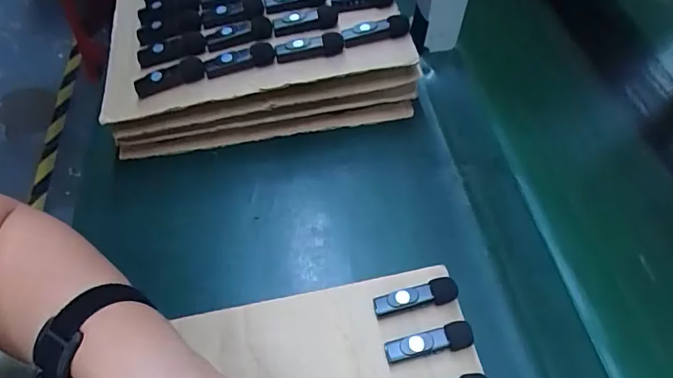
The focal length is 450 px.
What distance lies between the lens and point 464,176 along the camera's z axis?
0.423 metres

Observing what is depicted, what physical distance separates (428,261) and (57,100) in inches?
61.82

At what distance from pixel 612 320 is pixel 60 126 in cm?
153.7

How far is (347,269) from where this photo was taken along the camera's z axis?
1.224 ft

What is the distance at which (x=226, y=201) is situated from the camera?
41.9 cm

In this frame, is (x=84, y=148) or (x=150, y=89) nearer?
(x=150, y=89)

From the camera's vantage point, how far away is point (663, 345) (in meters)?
0.795

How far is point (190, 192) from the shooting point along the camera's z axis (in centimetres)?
42.7

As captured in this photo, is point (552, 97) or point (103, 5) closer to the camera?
point (552, 97)

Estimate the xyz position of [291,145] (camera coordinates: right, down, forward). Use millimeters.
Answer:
(-46, -44, 460)

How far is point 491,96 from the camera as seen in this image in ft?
3.474

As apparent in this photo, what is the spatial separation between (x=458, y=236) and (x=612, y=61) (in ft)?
2.773

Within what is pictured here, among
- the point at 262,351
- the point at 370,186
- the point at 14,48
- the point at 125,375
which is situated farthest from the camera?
the point at 14,48

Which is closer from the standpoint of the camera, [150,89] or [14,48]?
[150,89]

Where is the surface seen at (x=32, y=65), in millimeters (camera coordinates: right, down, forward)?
(-1044, -425, 1548)

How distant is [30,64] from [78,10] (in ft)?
1.130

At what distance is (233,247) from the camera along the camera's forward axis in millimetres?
391

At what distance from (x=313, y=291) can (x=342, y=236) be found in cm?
5.6

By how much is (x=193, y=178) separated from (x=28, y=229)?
0.475 ft

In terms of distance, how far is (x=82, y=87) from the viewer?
1543 millimetres

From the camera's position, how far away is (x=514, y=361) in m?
0.330

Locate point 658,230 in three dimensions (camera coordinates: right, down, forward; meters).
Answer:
(0.553, 0.072, 0.772)

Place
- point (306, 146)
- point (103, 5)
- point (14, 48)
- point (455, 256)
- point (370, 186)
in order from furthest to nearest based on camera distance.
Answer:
point (14, 48)
point (103, 5)
point (306, 146)
point (370, 186)
point (455, 256)
